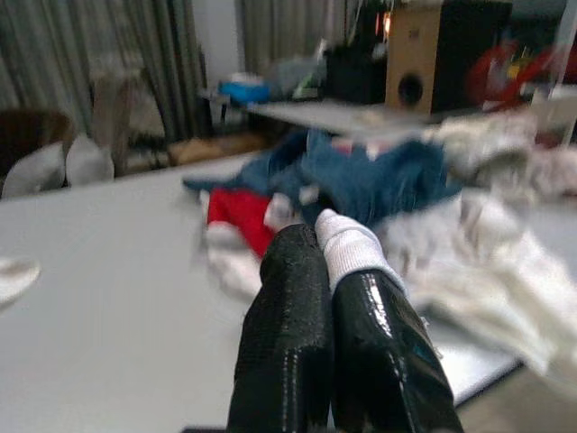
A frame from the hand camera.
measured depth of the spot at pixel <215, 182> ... 0.577 m
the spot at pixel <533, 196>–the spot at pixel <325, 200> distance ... 0.376 m
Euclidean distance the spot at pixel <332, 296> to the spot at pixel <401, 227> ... 0.330 m
